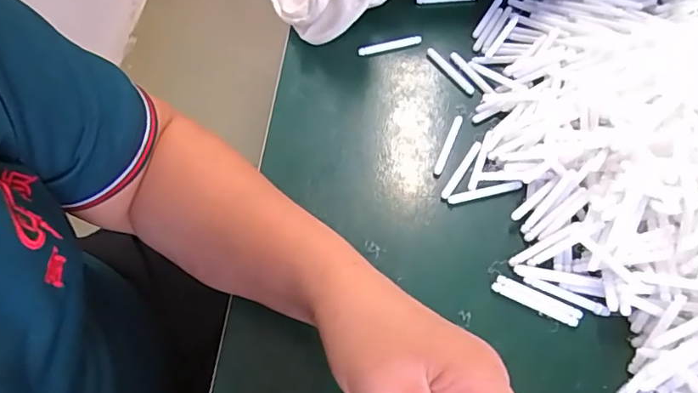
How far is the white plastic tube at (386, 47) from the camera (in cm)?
44.9
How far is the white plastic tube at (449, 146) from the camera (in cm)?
40.1
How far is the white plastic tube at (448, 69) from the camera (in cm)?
43.7
